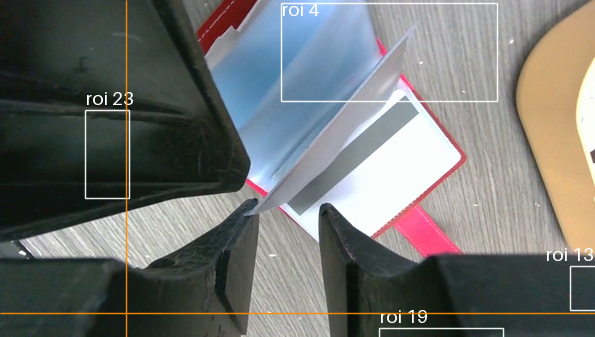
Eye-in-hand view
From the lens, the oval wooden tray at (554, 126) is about 15.4cm away.
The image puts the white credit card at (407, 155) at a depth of 18.5cm.
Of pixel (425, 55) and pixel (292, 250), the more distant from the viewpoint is pixel (292, 250).
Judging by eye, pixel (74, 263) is 3.4cm from the camera.
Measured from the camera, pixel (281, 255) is 20.1cm away.
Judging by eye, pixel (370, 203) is 19.4cm from the camera.
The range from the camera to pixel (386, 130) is 17.8cm.
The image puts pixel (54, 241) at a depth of 17.8cm.
